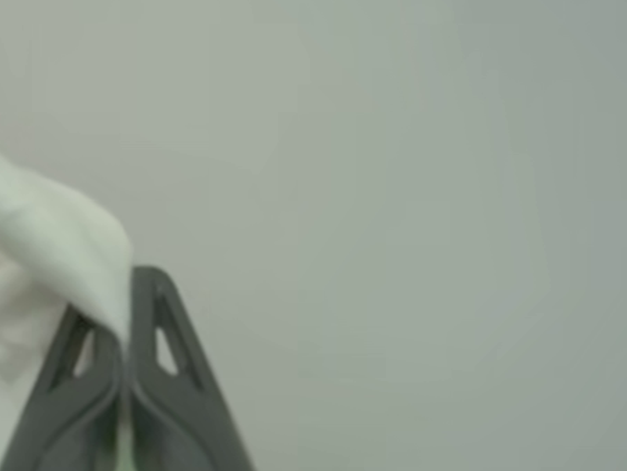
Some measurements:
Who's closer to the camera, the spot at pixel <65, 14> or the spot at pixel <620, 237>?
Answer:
the spot at pixel <65, 14>
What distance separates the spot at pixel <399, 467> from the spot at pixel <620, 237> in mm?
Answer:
145 mm
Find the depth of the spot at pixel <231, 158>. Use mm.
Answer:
284 mm
